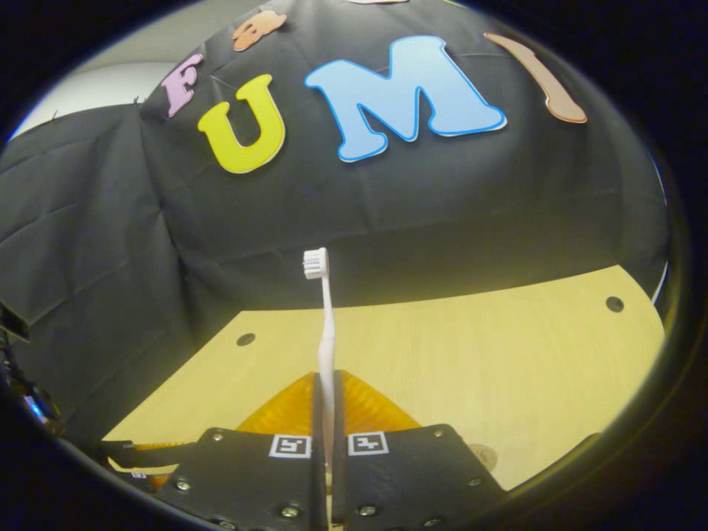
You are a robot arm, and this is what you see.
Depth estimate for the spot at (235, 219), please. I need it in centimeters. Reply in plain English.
The estimated depth of the spot at (235, 219) from the camera is 64.8 centimeters.

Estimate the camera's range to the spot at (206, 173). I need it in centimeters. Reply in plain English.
From where the picture was taken, the spot at (206, 173) is about 60.3 centimeters away.

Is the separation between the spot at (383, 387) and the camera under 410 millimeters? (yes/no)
Yes

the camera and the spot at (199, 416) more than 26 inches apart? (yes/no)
No

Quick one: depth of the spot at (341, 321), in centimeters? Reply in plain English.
The depth of the spot at (341, 321) is 53.7 centimeters.

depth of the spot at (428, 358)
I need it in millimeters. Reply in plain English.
The range from the camera to the spot at (428, 358) is 350 millimeters.

